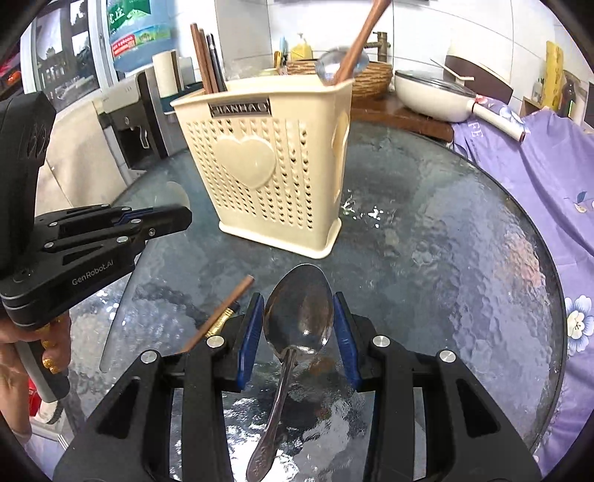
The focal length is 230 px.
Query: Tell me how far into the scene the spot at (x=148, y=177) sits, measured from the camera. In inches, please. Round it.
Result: 15 in
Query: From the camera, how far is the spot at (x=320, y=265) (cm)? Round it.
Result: 22 cm
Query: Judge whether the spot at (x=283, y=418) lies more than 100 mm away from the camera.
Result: Yes
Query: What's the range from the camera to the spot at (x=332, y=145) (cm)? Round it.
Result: 14 cm
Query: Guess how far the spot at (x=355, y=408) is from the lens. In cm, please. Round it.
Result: 13 cm
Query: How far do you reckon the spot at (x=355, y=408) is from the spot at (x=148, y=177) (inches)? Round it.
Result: 20 in
